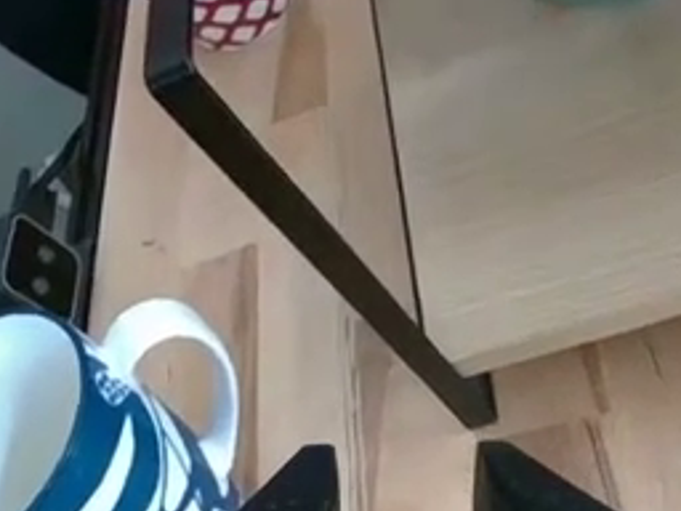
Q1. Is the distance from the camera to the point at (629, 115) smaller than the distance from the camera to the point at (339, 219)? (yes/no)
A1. Yes

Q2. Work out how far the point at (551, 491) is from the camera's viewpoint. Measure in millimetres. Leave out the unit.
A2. 88

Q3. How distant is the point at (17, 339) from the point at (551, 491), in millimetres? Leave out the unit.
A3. 219

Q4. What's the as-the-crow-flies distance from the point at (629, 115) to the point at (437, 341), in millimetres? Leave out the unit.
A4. 97

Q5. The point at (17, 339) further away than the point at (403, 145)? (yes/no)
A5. No

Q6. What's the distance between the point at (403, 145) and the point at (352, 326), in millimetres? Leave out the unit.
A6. 75

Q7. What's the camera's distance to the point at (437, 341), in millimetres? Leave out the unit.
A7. 269

